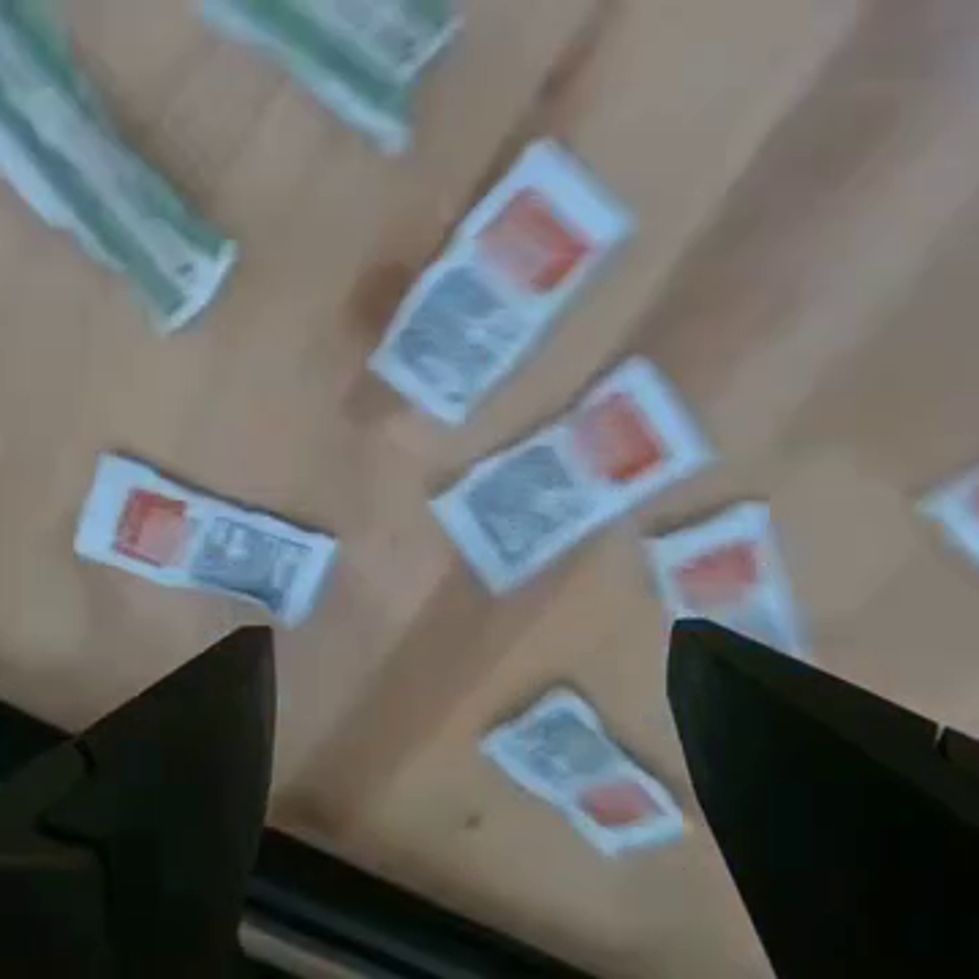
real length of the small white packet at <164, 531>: 6.3 cm
